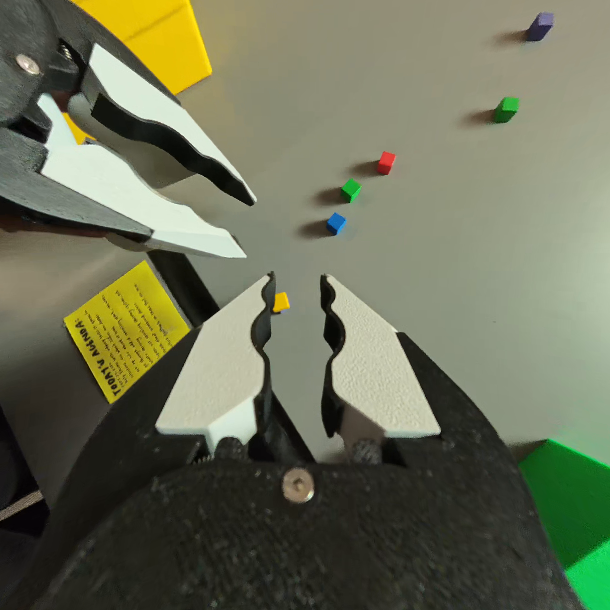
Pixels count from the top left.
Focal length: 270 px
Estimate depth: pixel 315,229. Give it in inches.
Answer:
Approximately 7.9 inches.
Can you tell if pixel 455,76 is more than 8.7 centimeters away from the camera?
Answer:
Yep
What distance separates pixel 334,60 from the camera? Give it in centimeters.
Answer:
21.3 centimeters from the camera.
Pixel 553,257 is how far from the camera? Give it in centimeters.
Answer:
I'd estimate 18.6 centimeters.
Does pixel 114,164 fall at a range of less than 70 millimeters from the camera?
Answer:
Nope
